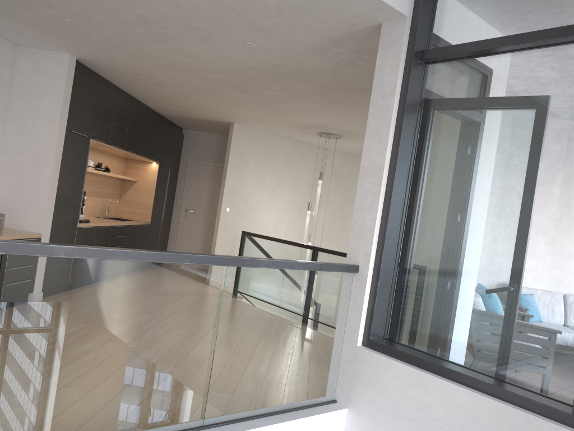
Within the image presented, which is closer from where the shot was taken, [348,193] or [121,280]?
[121,280]

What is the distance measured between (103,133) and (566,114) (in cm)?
543

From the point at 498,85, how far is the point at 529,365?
152cm

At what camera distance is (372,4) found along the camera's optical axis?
3041 mm

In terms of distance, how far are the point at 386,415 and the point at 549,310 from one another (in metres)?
1.10

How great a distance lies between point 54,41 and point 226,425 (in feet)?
13.7

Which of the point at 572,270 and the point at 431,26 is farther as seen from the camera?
the point at 431,26

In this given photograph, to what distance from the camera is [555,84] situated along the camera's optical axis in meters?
2.58

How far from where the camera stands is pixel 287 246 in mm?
6635

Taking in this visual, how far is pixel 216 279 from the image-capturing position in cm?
252

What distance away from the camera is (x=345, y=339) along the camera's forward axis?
3220 millimetres

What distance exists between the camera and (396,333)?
314 centimetres

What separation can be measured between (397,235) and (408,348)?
0.70 meters

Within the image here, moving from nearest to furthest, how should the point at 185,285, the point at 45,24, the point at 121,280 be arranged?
the point at 121,280 → the point at 185,285 → the point at 45,24

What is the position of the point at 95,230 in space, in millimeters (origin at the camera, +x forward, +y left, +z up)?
(6577, 2533, -197)

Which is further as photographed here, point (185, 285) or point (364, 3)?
point (364, 3)

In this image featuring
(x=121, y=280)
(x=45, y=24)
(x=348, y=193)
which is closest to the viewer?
(x=121, y=280)

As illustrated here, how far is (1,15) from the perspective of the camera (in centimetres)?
439

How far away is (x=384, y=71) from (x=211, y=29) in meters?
1.50

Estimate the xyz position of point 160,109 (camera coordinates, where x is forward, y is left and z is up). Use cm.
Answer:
(801, 204, 170)

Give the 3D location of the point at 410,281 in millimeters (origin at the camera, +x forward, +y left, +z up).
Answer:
(3100, -771, -411)

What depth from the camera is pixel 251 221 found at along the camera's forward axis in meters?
8.65

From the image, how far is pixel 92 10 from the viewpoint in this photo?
3.91 meters
